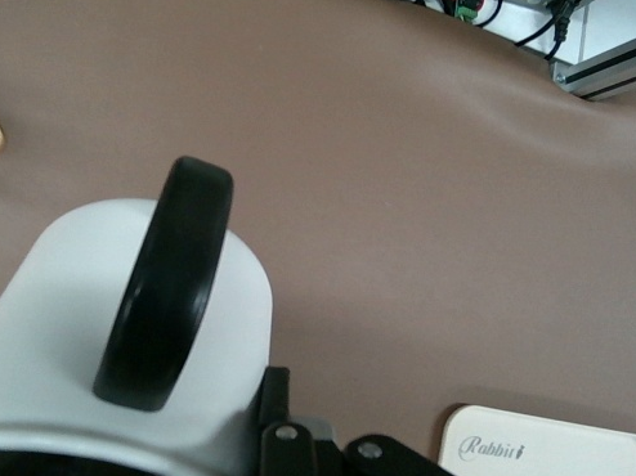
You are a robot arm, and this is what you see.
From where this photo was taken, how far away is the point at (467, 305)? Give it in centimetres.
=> 58.2
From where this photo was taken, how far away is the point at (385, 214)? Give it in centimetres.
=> 55.2
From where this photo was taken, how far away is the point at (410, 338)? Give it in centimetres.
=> 55.4
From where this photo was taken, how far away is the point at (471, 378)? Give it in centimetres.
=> 57.9
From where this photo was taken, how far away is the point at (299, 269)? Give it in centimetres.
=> 51.3
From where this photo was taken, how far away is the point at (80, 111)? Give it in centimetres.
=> 44.5
